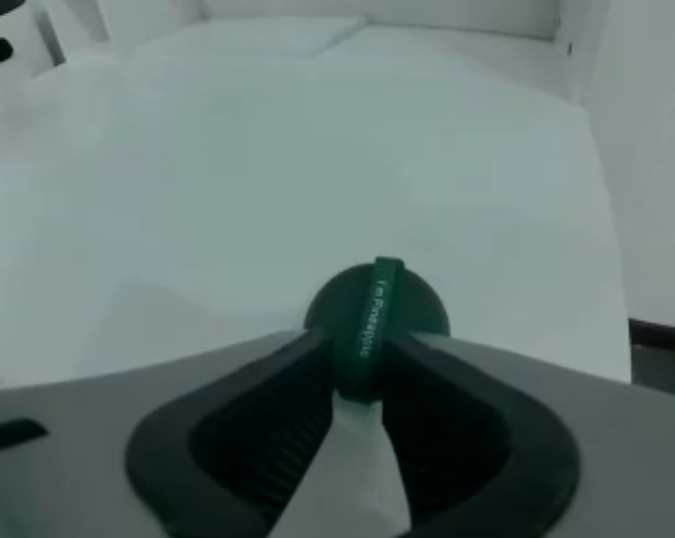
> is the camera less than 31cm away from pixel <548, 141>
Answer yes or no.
Yes
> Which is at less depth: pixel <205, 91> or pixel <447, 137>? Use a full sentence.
In the depth comparison of pixel <205, 91> and pixel <447, 137>, the closer one is pixel <447, 137>.
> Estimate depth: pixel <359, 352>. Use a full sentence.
Pixel <359, 352> has a depth from the camera of 12.8cm.
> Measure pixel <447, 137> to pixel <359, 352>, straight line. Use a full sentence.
In the real scene, pixel <447, 137> and pixel <359, 352> are separated by 16.5cm, point to point.
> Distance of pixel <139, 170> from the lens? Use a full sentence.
From where the picture was taken, pixel <139, 170> is about 22.6cm away.
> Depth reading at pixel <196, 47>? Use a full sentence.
The distance between the lens and pixel <196, 47> is 42.3cm.
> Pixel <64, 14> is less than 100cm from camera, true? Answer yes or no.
Yes
